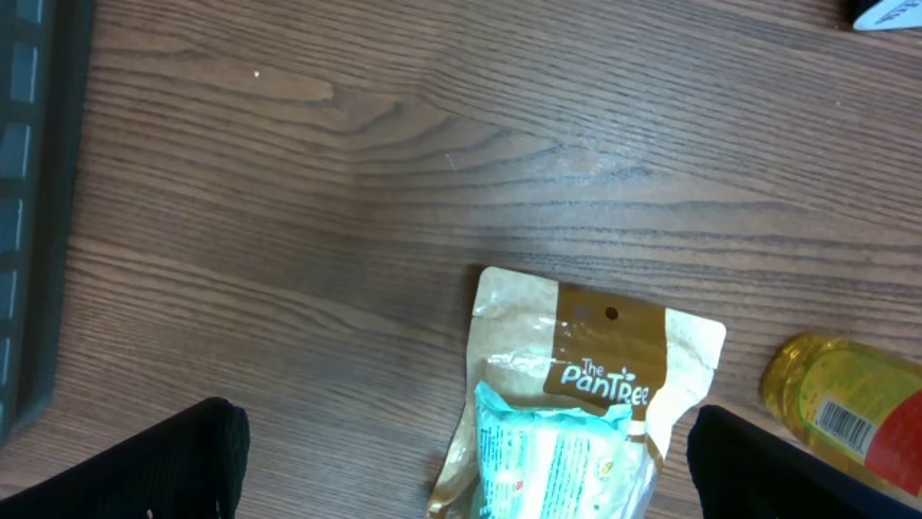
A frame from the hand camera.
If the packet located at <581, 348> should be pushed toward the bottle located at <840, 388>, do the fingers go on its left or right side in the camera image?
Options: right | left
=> left
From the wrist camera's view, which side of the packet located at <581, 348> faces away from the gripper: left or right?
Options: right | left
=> right
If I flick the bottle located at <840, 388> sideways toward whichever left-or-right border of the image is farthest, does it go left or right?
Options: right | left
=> left
